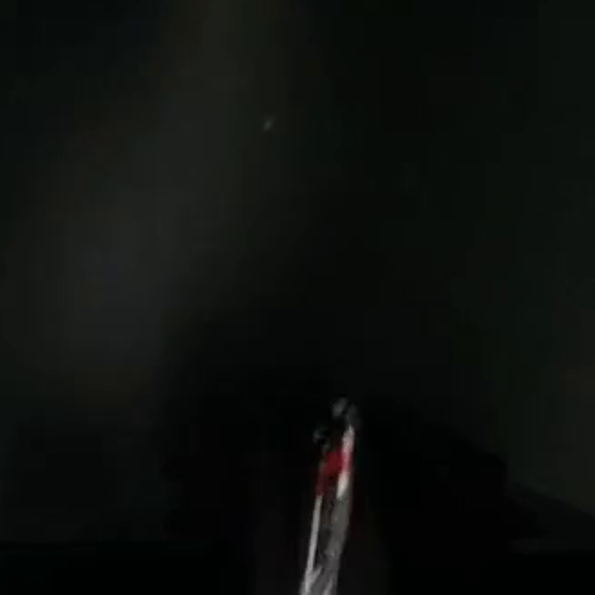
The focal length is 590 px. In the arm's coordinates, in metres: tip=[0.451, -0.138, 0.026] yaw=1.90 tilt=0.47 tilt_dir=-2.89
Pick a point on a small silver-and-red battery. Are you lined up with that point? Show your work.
Small silver-and-red battery: at (324, 505)
Going straight down, the gripper lands at: (293, 409)
Error right in the image ≈ 0.006 m
Error up in the image ≈ -0.021 m
Image right, in the arm's axes = (cos(yaw), sin(yaw)) = (cos(1.90), sin(1.90)) = (-0.323, 0.946)
Image up, in the arm's axes = (-sin(yaw), cos(yaw)) = (-0.946, -0.323)
Move = error right * image right + error up * image up = 0.006 * (-0.323, 0.946) + (-0.021) * (-0.946, -0.323) = (0.018, 0.012) m
New position = tip + move = (0.451, -0.138) + (0.018, 0.012) = (0.469, -0.126) m
Distance to move = sqrt(0.018^2 + 0.012^2) = 0.022 m
Lined up (within 0.02 m)? 0.022 >= 0.02, so no
